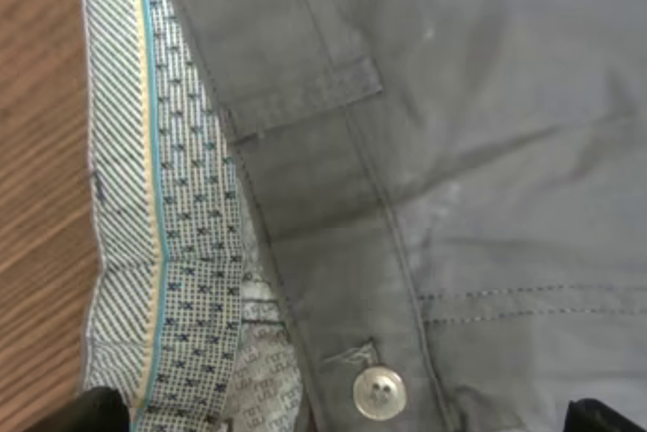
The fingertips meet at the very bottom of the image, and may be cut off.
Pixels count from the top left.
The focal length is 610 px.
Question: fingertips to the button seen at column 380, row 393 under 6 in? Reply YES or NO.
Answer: YES

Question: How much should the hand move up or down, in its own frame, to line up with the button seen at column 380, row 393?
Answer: 2.4 in down

